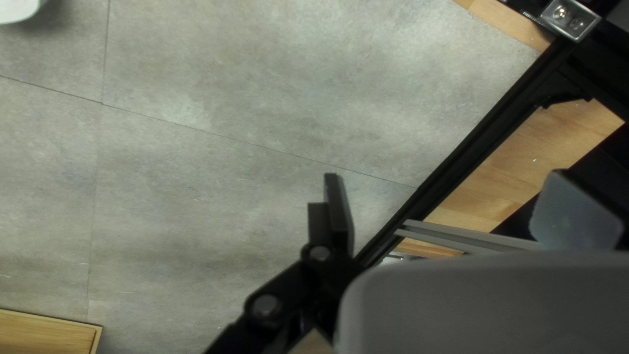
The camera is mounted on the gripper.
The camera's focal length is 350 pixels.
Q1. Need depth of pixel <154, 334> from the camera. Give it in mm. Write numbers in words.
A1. five hundred fifty-one millimetres

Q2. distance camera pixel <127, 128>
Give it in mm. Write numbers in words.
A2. two hundred eighty-five millimetres

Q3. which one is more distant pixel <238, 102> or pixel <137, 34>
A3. pixel <238, 102>

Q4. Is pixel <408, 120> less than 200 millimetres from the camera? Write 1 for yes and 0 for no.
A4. 0

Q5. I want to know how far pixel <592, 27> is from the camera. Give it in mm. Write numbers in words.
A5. two hundred fifty-one millimetres

